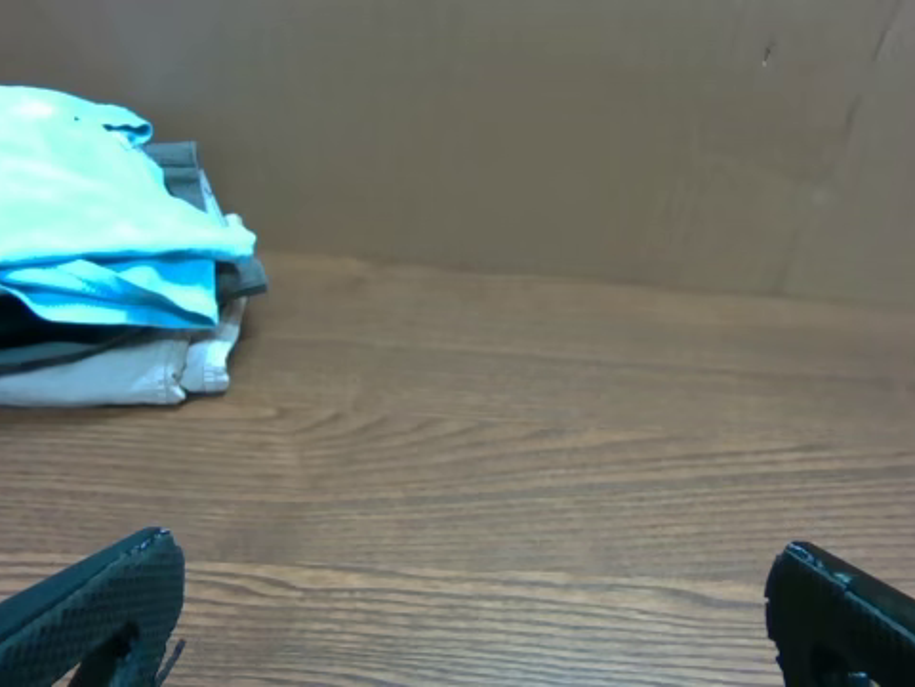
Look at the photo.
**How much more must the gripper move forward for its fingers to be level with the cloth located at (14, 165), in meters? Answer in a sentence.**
Moving straight along its axis, the tool tip reaches the level of the cloth located at (14, 165) after 0.278 meters.

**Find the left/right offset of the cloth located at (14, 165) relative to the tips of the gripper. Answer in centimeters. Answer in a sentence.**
For the fingers to line up with the cloth located at (14, 165), the hand should shift 26.0 centimeters left.

